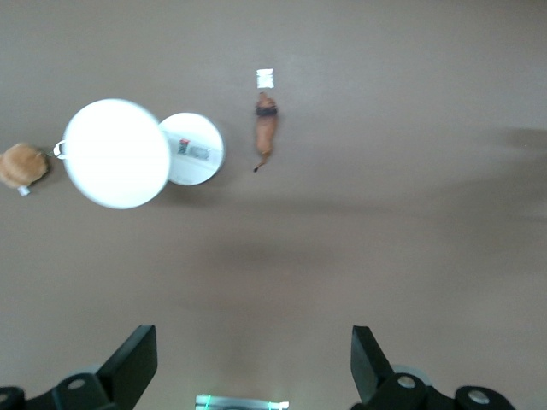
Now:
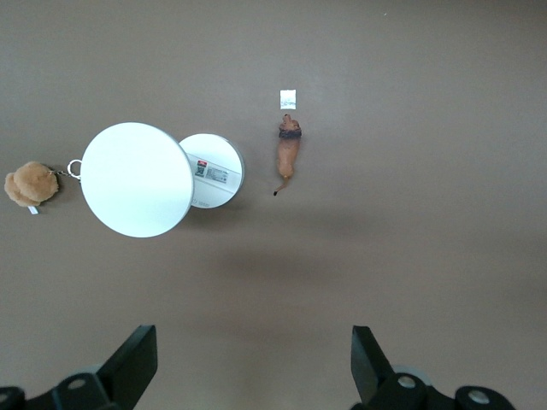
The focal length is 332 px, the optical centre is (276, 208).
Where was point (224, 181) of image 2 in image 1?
[206, 159]
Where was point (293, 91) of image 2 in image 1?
[270, 70]
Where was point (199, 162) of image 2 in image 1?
[181, 141]
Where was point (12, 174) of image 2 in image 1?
[1, 155]
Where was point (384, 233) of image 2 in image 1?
[360, 206]
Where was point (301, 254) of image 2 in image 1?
[282, 227]
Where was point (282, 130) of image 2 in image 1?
[259, 107]
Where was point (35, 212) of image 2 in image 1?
[25, 193]
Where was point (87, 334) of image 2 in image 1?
[82, 308]
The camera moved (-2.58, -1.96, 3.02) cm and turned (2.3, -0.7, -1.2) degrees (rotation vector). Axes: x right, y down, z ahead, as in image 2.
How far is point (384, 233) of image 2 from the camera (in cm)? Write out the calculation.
Match in image 1: (360, 206)
Lens distortion: small
With the camera's turn undone = (360, 206) rotated by (-2.3, 0.7, 1.2) degrees = (364, 221)
Parallax in x = 364 - 384 = -20 px
Pixels from centre = 364 - 276 = 88 px
Depth = (focal length * move right - pixels from centre * move ahead) / parallax = (332 * (-2.58) - 88 * 3.02) / (-20) = (-856.56 - 265.76) / (-20) = -1122.32 / (-20) = 56.1 cm
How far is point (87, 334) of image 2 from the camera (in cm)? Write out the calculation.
Match in image 1: (82, 308)
Lens distortion: small
With the camera's turn undone = (82, 308) rotated by (-2.3, 0.7, 1.2) degrees = (83, 318)
Parallax in y = 318 - 334 = -16 px
Pixels from centre = 318 - 208 = 110 px
Depth = (focal length * move down - pixels from centre * move ahead) / parallax = (332 * (-1.96) - 110 * 3.02) / (-16) = (-650.72 - 332.2) / (-16) = -982.92 / (-16) = 61.4 cm
